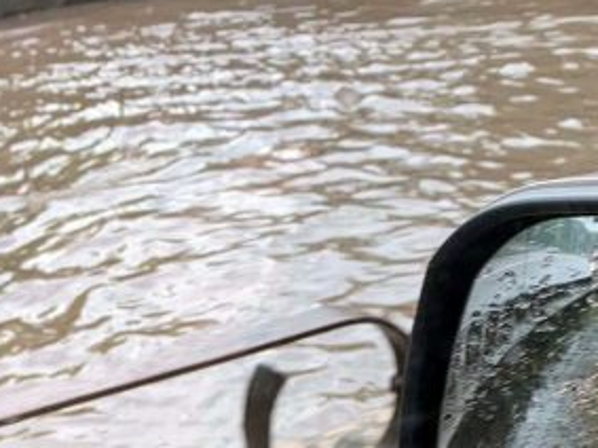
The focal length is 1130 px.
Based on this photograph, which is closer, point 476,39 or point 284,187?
point 284,187

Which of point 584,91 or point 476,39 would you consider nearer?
point 584,91

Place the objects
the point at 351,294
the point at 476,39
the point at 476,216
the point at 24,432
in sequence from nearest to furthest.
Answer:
the point at 476,216
the point at 24,432
the point at 351,294
the point at 476,39

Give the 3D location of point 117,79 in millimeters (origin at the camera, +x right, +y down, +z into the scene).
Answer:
(-1346, -1072, 8298)

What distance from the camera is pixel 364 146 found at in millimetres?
6773

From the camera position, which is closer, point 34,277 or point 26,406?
point 26,406

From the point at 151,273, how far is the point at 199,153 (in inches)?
64.0

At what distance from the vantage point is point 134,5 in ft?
34.5

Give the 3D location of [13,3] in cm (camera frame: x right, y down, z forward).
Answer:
(-259, -201, 1012)

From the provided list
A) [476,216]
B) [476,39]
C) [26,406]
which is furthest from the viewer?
[476,39]

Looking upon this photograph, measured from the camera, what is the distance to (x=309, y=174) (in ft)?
21.0

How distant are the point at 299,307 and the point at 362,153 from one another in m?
1.94

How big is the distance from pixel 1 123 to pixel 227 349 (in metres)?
5.51

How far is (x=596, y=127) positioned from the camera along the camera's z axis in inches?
273

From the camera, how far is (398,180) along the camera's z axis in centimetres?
626

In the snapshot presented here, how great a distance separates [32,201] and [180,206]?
2.75 ft

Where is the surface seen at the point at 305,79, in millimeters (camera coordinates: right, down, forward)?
(45, -1047, 8144)

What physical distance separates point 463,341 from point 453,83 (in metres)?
6.18

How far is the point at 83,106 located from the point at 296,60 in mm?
1783

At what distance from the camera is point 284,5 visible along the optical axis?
1032 cm

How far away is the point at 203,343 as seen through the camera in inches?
93.7

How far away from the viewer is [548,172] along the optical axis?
6.28 metres

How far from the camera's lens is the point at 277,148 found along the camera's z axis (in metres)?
6.81
